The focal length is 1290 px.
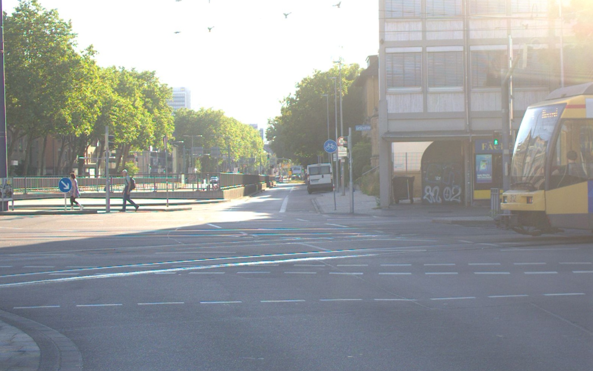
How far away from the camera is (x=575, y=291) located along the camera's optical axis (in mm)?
16155

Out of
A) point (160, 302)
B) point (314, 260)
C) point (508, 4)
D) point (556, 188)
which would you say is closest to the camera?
point (160, 302)

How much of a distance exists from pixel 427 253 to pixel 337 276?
214 inches

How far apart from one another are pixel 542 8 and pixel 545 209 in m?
30.2

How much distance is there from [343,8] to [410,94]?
2652 centimetres

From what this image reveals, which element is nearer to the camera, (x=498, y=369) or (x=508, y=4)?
(x=498, y=369)

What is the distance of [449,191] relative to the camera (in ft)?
192

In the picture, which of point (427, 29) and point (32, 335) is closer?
point (32, 335)

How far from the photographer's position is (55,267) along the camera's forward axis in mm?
20784

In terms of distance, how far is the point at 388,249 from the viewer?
24880 mm

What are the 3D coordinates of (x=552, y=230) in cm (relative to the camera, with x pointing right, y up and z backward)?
(532, -93, -2674)

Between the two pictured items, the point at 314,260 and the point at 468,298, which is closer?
the point at 468,298

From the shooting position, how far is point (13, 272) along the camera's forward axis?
19.9 metres

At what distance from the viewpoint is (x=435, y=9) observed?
55064 millimetres

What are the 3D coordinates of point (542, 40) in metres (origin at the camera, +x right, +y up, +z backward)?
(10.43, 6.09, -54.63)

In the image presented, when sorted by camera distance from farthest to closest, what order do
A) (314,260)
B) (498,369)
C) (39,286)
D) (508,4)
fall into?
(508,4) > (314,260) > (39,286) > (498,369)

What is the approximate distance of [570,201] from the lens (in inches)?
1021

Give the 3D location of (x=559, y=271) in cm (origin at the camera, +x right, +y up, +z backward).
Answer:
(389, -126, -1909)

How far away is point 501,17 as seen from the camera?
54804mm

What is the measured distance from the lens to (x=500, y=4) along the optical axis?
180ft

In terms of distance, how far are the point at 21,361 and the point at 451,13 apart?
4631 centimetres

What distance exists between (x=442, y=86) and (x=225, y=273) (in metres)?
37.1

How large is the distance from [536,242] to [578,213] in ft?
3.37
